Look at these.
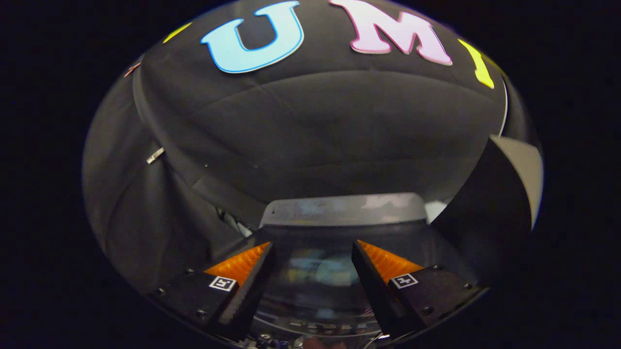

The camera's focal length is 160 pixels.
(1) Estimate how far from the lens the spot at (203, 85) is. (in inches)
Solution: 12
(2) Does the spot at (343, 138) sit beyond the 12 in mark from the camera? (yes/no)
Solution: yes
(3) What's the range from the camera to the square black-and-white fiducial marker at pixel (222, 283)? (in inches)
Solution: 2
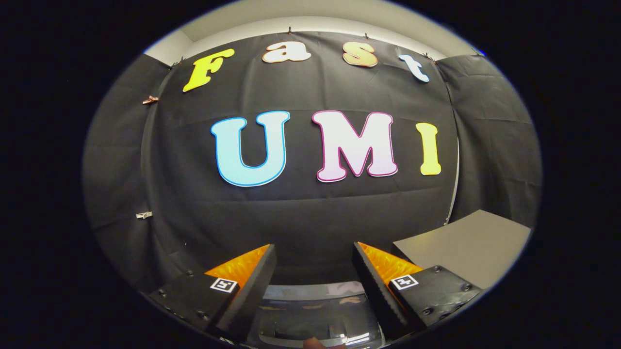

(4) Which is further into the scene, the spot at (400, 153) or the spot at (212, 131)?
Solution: spot at (400, 153)
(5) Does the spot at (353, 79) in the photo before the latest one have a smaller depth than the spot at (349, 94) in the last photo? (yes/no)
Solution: yes
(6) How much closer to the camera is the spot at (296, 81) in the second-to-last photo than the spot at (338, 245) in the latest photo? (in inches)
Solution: 10
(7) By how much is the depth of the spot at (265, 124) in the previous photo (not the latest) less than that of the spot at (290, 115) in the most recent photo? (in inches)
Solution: 4
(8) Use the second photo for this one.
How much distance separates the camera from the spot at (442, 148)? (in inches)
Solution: 24
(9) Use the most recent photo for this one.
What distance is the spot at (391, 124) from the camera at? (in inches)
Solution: 23
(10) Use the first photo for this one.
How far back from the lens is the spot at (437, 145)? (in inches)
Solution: 17
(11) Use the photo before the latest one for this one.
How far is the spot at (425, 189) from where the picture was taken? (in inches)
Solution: 25
